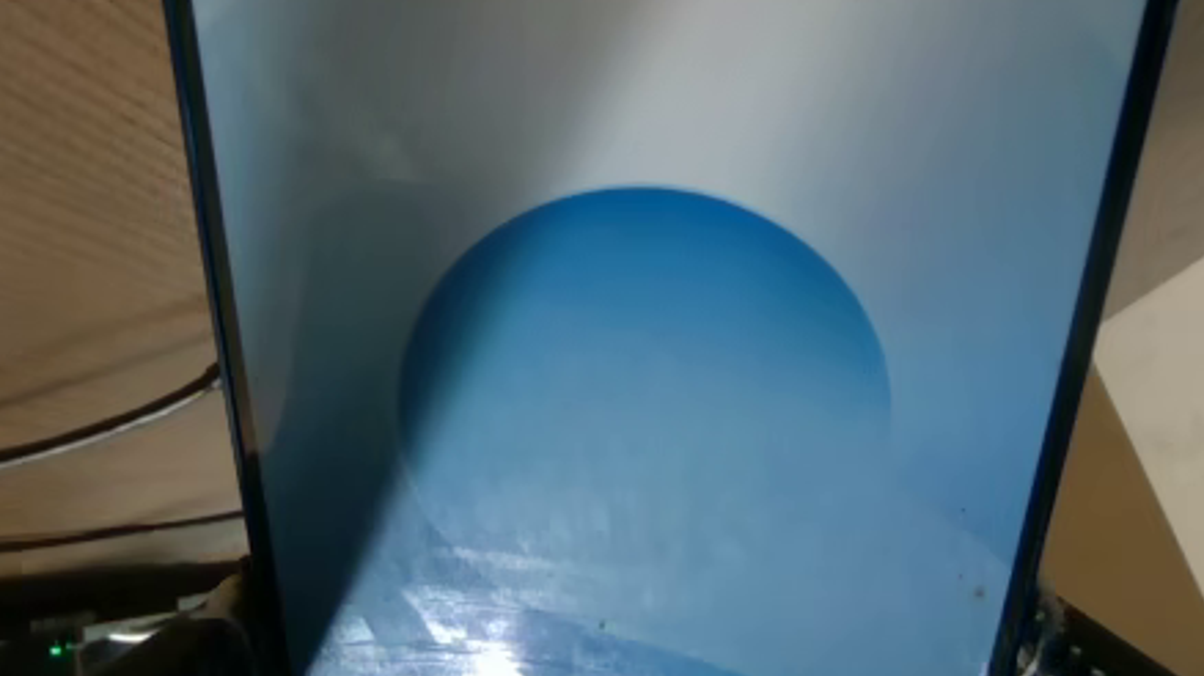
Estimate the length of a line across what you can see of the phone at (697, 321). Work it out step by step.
Real size ~ 7.0 cm
Edge pixels: (215, 321), (1098, 321)
Size in pixels = 1098 - 215 = 883 px
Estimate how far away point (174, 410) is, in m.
0.27
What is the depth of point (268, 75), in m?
0.06
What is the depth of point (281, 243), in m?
0.07
